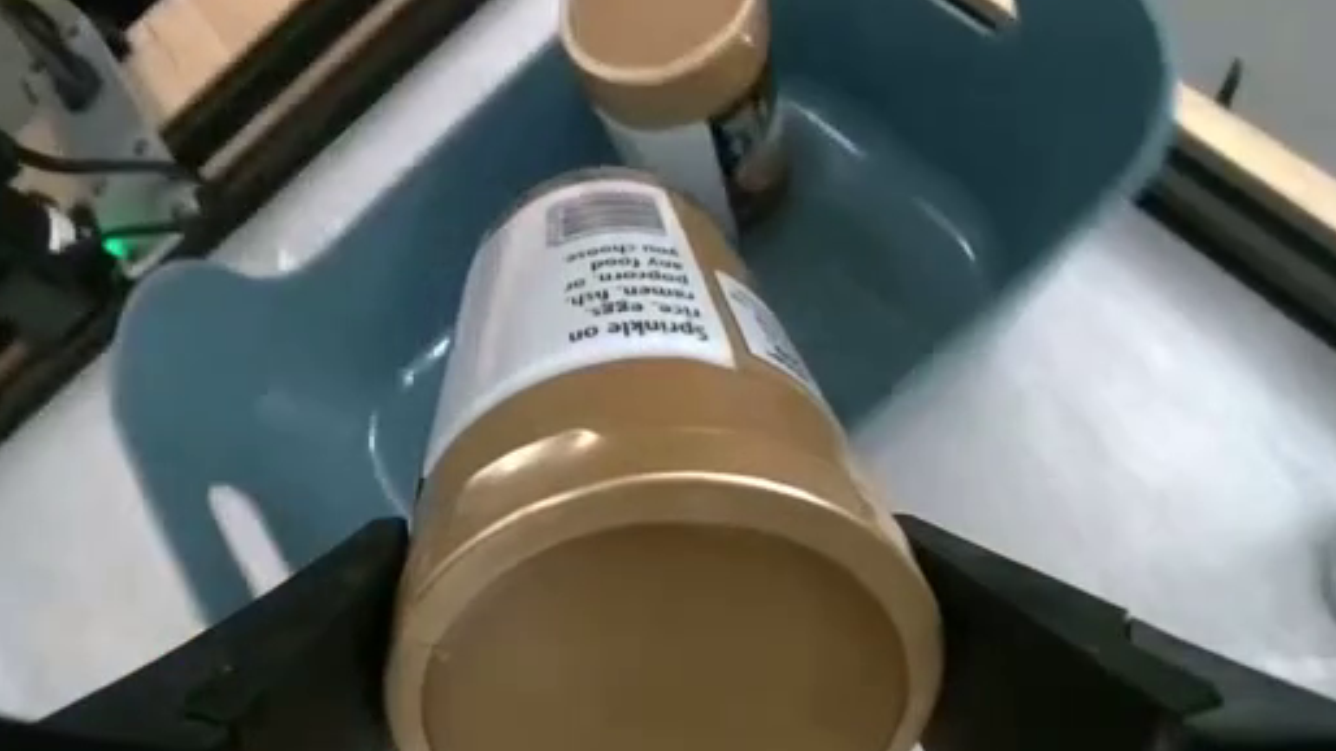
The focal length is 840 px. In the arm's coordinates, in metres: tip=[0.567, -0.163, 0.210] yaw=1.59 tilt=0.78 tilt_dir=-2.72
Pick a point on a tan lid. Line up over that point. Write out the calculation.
Tan lid: at (664, 640)
Where the gripper would land: (658, 551)
Gap right in the image ≈ 0.006 m
Gap up in the image ≈ -0.013 m
Image right, in the arm's axes = (cos(yaw), sin(yaw)) = (cos(1.59), sin(1.59)) = (-0.019, 1.000)
Image up, in the arm's axes = (-sin(yaw), cos(yaw)) = (-1.000, -0.019)
Move = gap right × image right + gap up × image up = 0.006 × (-0.019, 1.000) + (-0.013) × (-1.000, -0.019) = (0.013, 0.006) m
Target = tip + move = (0.567, -0.163) + (0.013, 0.006) = (0.580, -0.157) m
Length of the move = √(0.013² + 0.006²) = 0.014 m
Lined up to begin with (within 0.02 m)? 0.014 < 0.02, so yes
